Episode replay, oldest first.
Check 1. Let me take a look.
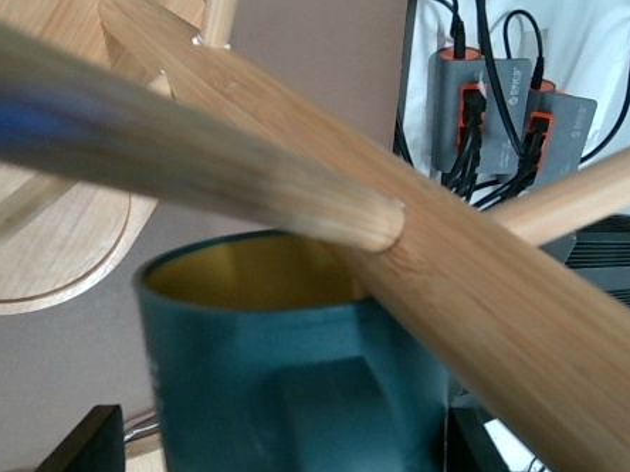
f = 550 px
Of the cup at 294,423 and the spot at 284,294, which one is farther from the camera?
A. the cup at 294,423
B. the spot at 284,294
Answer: B
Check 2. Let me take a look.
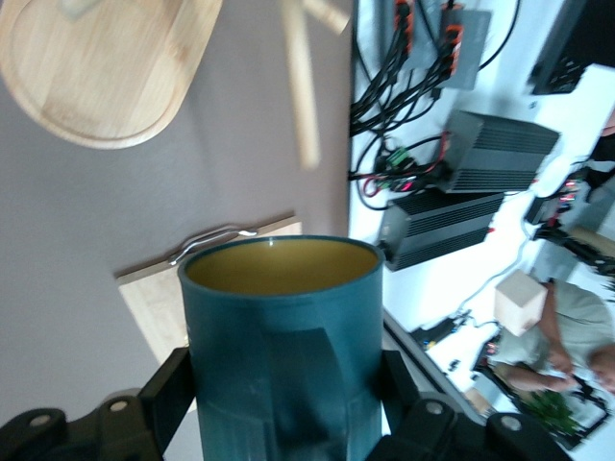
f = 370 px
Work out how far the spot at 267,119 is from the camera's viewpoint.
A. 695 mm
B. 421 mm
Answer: B
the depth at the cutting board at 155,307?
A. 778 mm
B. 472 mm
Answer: B
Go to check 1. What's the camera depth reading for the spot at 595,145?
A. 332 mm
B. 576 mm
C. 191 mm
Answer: B
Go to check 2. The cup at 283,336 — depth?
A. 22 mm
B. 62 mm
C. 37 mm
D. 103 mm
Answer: D
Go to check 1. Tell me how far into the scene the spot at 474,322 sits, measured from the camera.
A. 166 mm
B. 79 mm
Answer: B
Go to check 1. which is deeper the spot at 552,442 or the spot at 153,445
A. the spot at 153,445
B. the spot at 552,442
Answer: A
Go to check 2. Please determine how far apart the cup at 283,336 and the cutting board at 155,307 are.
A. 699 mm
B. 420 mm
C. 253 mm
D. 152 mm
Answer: B
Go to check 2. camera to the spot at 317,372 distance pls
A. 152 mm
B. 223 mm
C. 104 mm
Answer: C
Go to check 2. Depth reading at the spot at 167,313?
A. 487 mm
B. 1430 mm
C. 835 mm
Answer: A
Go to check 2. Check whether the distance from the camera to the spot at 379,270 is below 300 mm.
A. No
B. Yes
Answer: B
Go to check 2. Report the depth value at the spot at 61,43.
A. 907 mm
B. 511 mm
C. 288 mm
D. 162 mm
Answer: C
